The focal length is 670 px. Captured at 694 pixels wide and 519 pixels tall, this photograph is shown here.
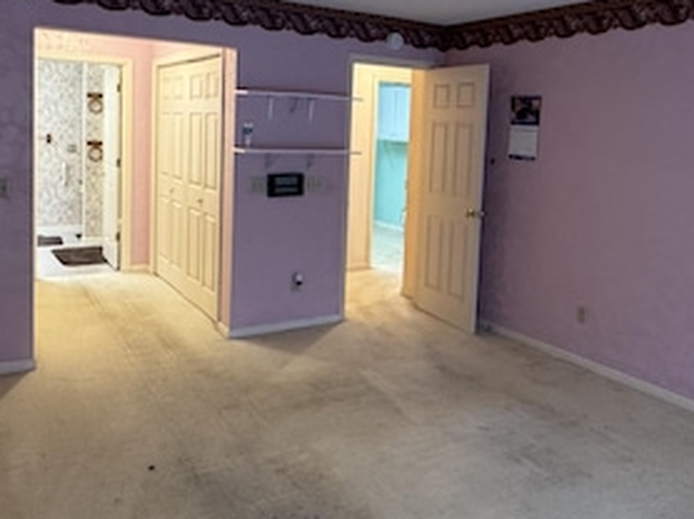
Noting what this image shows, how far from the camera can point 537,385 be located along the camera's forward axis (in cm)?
406

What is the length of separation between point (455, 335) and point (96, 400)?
245cm

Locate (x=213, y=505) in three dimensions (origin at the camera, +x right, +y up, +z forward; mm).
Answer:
(-509, -937, 2815)

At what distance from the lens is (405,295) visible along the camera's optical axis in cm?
590

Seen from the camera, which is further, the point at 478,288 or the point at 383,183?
the point at 383,183

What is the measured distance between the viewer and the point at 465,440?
3.36m

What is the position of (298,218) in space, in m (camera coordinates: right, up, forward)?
(-0.33, 0.33, 4.83)

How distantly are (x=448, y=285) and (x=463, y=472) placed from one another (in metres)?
2.30

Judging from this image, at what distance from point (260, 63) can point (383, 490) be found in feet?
9.32

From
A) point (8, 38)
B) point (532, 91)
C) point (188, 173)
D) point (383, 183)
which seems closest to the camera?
point (8, 38)

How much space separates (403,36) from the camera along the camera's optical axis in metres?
4.96

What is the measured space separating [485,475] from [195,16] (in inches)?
123

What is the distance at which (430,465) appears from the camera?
10.3ft

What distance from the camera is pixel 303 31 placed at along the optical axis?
4490mm

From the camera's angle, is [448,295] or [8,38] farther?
[448,295]

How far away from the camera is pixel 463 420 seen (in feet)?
11.7

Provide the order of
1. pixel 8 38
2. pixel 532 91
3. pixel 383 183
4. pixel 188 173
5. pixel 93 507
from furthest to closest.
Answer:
pixel 383 183 > pixel 188 173 > pixel 532 91 > pixel 8 38 > pixel 93 507

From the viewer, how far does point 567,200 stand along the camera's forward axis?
4338mm

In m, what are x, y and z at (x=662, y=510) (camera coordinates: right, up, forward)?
(1.29, -1.00, 2.81)

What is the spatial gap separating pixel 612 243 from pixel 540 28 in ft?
5.03

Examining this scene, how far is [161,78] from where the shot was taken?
18.9ft

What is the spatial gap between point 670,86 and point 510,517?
8.13 feet

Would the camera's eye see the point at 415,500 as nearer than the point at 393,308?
Yes
